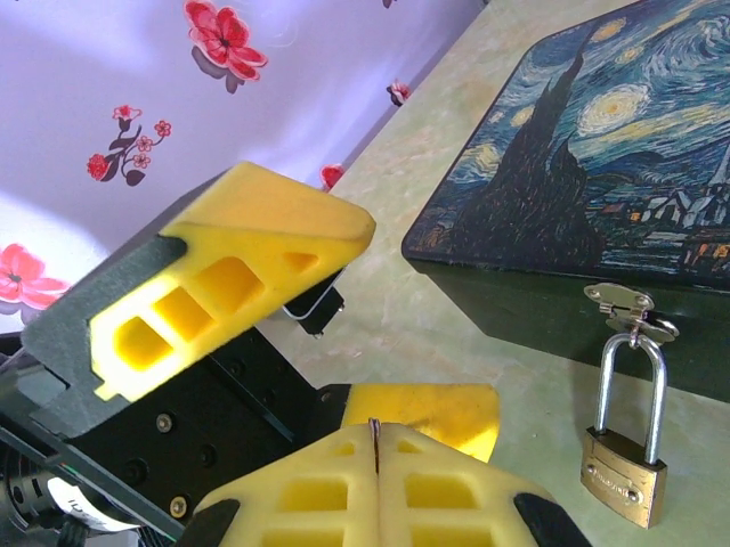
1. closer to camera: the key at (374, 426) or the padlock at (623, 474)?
The key.
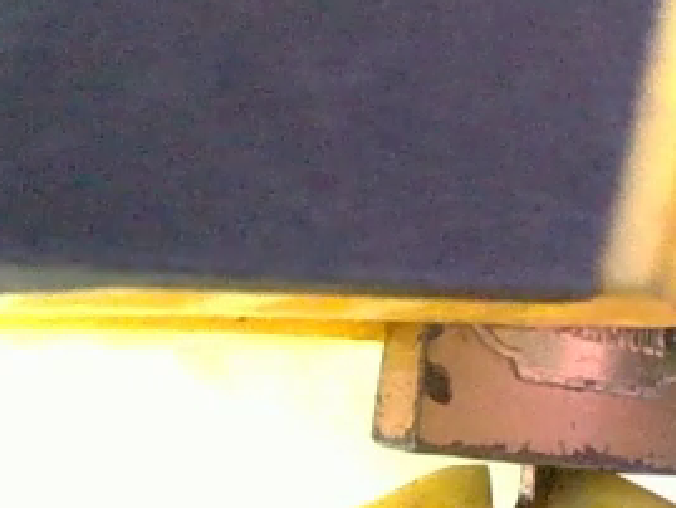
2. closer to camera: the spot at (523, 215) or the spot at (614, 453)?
The spot at (523, 215).
